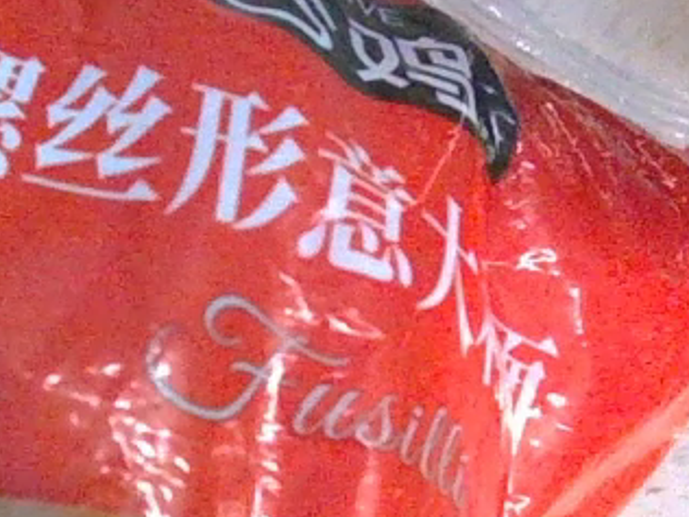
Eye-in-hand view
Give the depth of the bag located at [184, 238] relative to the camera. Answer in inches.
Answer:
2.6in
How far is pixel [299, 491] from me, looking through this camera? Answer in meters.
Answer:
0.064m
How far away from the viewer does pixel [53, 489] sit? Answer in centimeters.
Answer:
5.8cm
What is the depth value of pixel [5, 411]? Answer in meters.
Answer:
0.059m
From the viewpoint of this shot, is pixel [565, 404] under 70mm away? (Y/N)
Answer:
N
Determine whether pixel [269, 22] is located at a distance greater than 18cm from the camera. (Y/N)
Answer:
N
